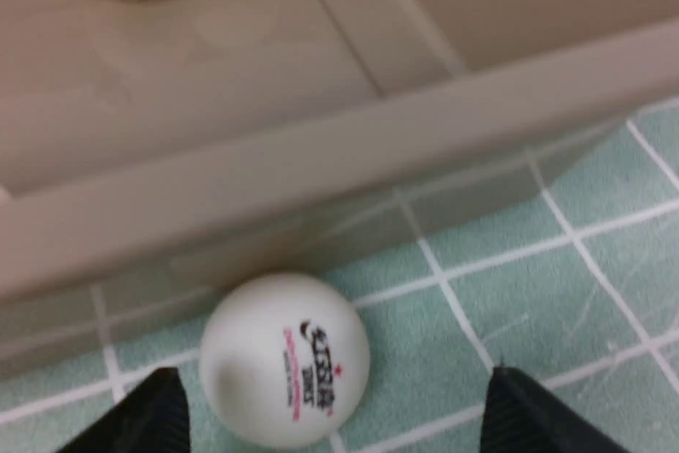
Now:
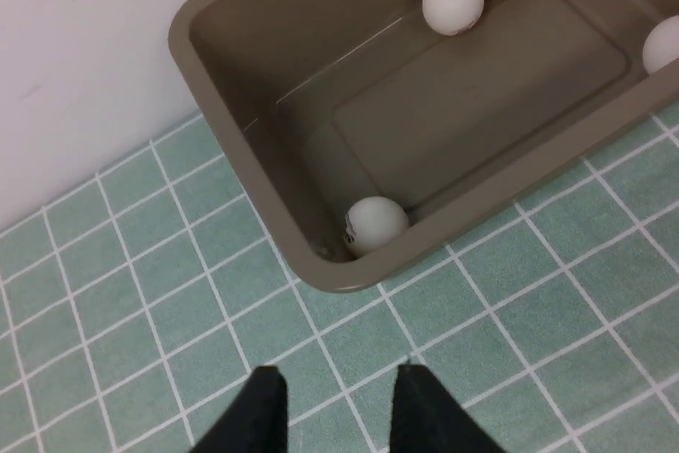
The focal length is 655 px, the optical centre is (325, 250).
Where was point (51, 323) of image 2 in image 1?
out of view
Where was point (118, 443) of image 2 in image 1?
out of view
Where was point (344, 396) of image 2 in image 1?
out of view
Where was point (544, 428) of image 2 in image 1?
out of view
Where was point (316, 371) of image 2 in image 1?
out of view
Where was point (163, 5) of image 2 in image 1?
out of view
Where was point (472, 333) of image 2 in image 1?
out of view
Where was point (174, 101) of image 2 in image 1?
out of view
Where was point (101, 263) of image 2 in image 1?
out of view
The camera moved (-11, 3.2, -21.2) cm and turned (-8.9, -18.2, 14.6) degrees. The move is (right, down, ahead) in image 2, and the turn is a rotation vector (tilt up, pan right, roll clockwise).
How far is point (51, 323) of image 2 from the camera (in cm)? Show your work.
Match in image 1: out of view, so can't triangulate
Estimated depth ≈ 45.8 cm
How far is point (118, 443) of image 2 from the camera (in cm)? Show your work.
Match in image 1: out of view, so can't triangulate
Estimated depth ≈ 40.9 cm
